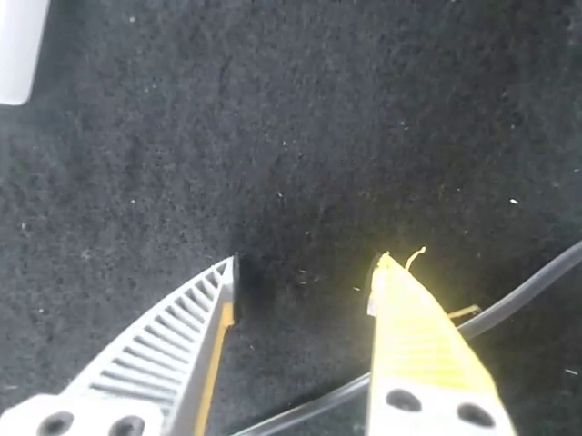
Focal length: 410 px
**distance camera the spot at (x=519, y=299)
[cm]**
The camera is separated from the spot at (x=519, y=299) by 12.6 centimetres.

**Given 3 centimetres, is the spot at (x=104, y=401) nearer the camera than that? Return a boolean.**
False

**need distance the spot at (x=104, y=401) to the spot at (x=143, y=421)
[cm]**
The direct distance between the spot at (x=104, y=401) and the spot at (x=143, y=421) works out to 0.8 centimetres.

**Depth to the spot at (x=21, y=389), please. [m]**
Measured from the camera, the spot at (x=21, y=389) is 0.133 metres away.

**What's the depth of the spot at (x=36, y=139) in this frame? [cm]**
Measured from the camera, the spot at (x=36, y=139) is 11.7 centimetres away.

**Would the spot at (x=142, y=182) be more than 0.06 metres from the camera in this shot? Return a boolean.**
True

